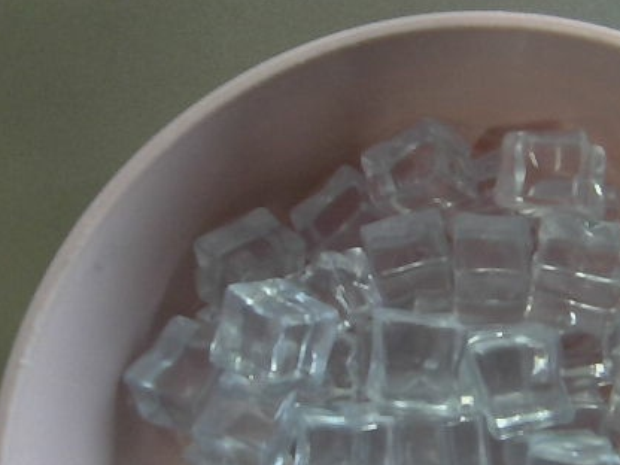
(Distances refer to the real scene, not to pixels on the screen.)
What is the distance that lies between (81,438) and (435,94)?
4.67 inches

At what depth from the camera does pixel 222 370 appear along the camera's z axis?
0.175 meters

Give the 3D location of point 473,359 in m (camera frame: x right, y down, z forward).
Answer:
(0.042, 0.033, 0.173)

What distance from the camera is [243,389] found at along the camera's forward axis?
17.3 centimetres

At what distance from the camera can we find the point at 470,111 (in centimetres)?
17.9

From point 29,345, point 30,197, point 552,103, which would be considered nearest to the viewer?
point 29,345

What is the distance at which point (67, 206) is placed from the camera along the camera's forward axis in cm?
24.5

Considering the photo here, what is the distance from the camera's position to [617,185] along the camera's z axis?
18.0 cm

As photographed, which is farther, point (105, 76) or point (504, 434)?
point (105, 76)

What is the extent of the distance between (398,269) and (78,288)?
0.080 m

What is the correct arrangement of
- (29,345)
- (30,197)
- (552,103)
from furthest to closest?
1. (30,197)
2. (552,103)
3. (29,345)

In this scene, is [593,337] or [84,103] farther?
[84,103]

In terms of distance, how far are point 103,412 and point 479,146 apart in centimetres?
11.9

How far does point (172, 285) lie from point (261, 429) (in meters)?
0.045

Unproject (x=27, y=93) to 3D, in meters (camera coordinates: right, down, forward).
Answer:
(-0.097, -0.048, 0.249)

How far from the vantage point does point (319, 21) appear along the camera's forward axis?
0.247 metres

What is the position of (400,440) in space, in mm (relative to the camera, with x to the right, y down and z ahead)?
(23, 53, 172)

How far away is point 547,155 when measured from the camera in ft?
0.585

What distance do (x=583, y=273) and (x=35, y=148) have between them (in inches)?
7.29

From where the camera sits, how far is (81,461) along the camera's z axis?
166 mm

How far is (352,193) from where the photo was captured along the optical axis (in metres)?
0.193

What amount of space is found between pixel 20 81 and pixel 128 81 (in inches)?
1.47

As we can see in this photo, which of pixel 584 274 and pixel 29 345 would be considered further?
pixel 584 274
